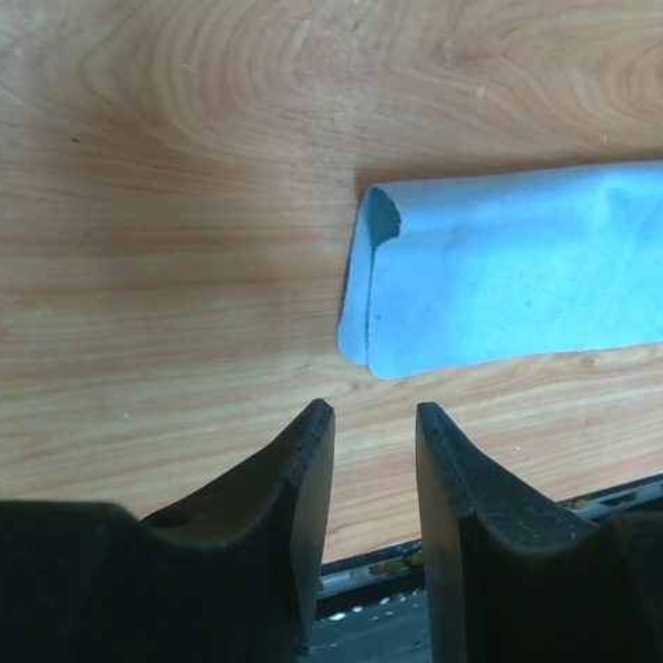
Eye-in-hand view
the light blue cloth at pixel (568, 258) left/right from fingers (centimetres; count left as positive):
-6
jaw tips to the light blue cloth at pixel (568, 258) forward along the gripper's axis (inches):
2
